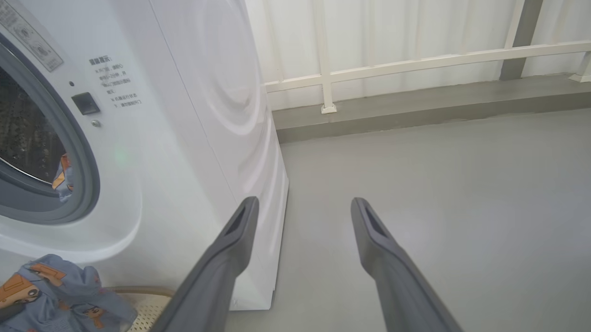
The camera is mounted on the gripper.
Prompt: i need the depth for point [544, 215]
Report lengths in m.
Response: 0.557 metres

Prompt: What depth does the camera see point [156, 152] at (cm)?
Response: 26.3 centimetres

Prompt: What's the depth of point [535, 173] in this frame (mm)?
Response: 688 millimetres

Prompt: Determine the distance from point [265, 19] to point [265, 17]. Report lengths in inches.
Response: 0.4 inches

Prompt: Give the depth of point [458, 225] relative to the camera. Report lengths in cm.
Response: 58.7 centimetres

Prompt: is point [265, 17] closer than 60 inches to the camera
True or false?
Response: true

